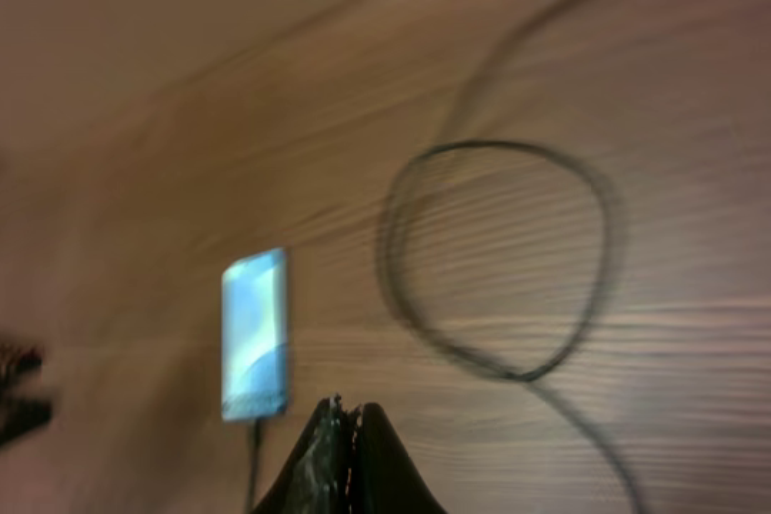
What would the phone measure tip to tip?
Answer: 15.9 cm
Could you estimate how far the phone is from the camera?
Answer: 43.2 cm
